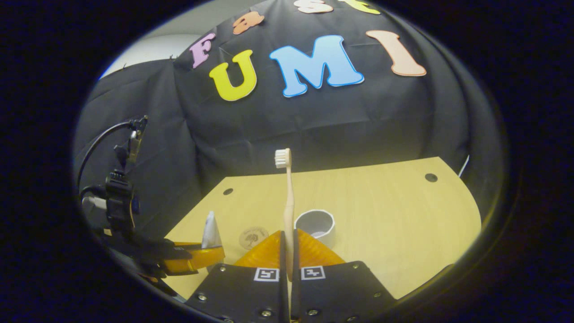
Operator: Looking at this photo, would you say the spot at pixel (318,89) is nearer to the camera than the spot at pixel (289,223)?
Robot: No
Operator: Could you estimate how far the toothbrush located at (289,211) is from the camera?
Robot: Around 6.2 in
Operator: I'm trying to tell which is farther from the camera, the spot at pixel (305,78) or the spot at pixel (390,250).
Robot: The spot at pixel (305,78)
